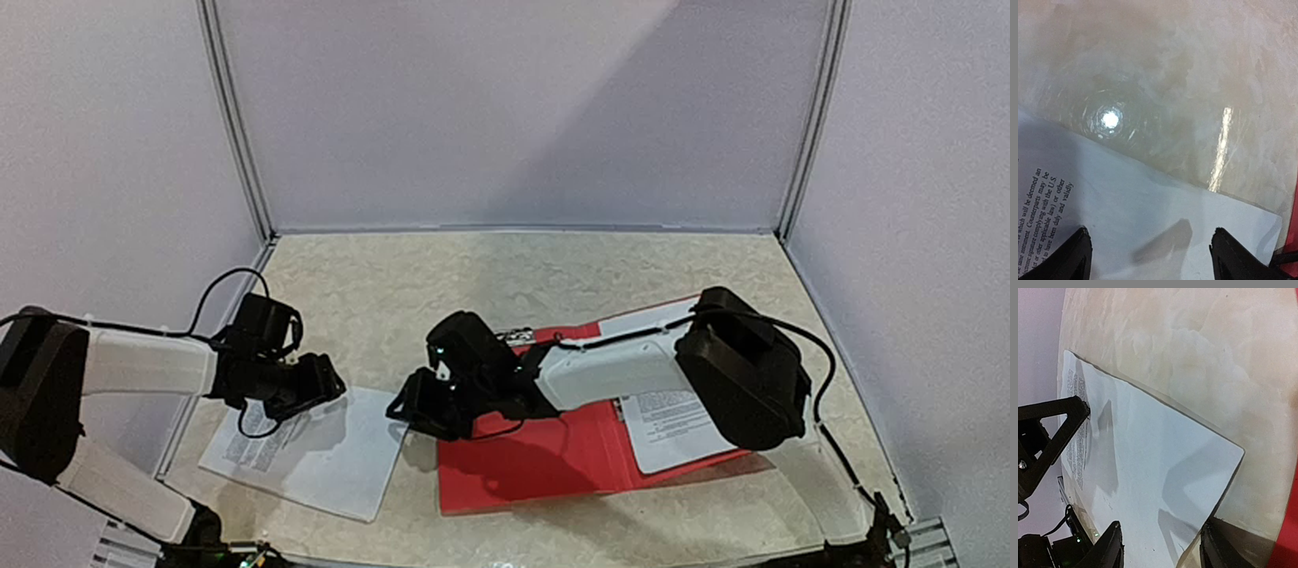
Next, the distance between the point at (1102, 114) and the loose sheet at (1118, 211).
[A] 10.8 centimeters [B] 5.2 centimeters
[B] 5.2 centimeters

Between the loose sheet at (1118, 211) and the point at (1281, 221), what's closest to the camera?
[A] the loose sheet at (1118, 211) [B] the point at (1281, 221)
[A] the loose sheet at (1118, 211)

I need to know which is nearer the camera, the point at (1188, 154) or the point at (1054, 219).
[A] the point at (1188, 154) [B] the point at (1054, 219)
[B] the point at (1054, 219)

Give the depth of the point at (1102, 114) relative to the camera.
[A] 9.9 centimeters [B] 6.0 centimeters [C] 16.2 centimeters
[A] 9.9 centimeters

What's the range from the camera to the point at (1172, 66)?
[A] 2.7 centimeters [B] 11.5 centimeters [C] 5.5 centimeters
[B] 11.5 centimeters

How much distance separates the camera from the point at (1293, 206)?
[A] 17.0 centimeters [B] 37.1 centimeters
[A] 17.0 centimeters

Distance from camera to the point at (1102, 210): does it exceed 20 centimeters?
[A] No [B] Yes
[A] No

Not the pixel distance, the real one: how far is the point at (1188, 154) from the point at (1054, 219)?
[A] 1.1 centimeters [B] 8.3 centimeters [C] 2.2 centimeters [D] 4.2 centimeters
[B] 8.3 centimeters

